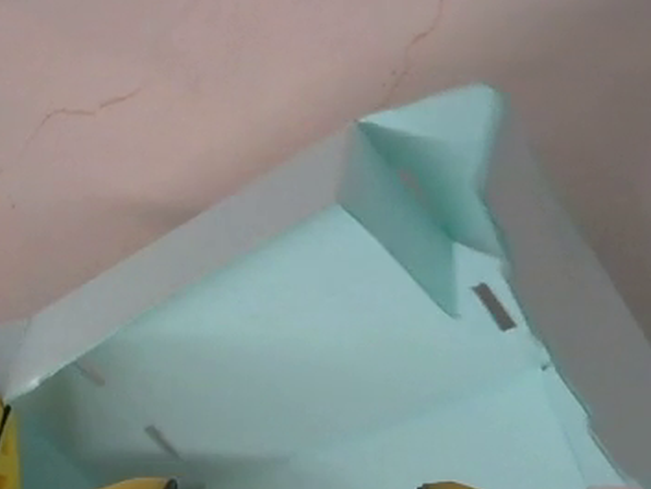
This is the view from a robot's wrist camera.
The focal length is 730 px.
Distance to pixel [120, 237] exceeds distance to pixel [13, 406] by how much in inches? Approx. 4.0 inches
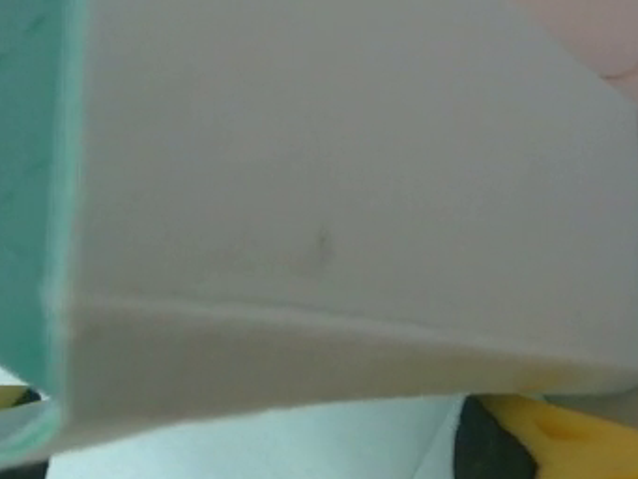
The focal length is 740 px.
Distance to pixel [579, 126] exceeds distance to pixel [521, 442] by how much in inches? Approx. 0.8 inches
